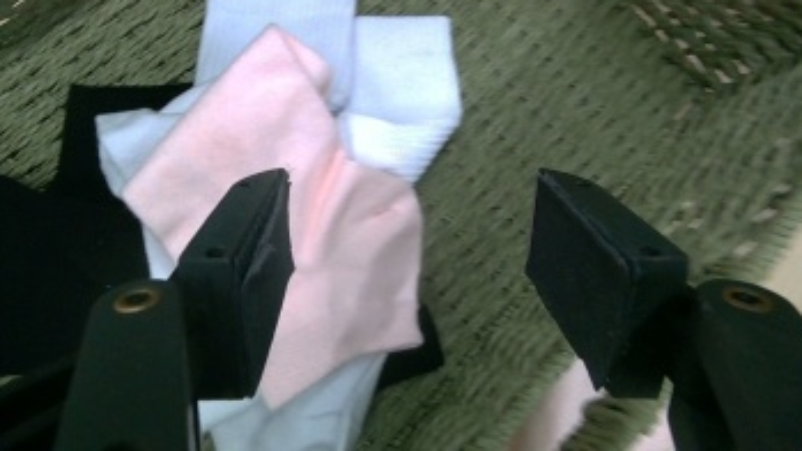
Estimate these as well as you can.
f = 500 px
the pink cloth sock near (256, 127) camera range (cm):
18.0
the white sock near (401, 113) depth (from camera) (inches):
9.1
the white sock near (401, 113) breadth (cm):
5.2
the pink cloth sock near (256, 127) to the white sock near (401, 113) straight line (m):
0.076
